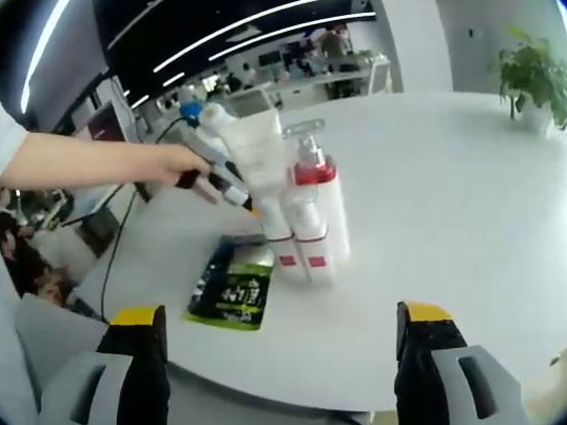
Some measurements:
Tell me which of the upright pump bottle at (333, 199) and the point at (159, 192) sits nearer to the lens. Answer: the upright pump bottle at (333, 199)
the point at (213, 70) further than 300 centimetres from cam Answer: yep
